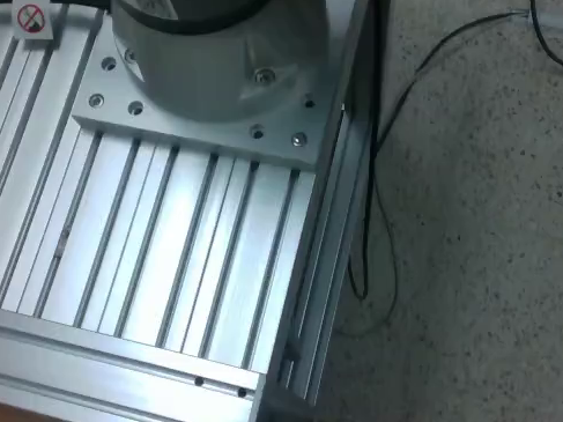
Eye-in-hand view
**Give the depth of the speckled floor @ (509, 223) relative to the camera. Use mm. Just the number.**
1212

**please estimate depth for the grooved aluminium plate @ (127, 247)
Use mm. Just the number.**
480

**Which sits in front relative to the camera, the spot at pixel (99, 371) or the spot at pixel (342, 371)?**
spot at pixel (99, 371)

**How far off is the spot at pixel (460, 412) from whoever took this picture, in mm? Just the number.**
1134

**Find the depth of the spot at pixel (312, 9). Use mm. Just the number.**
456

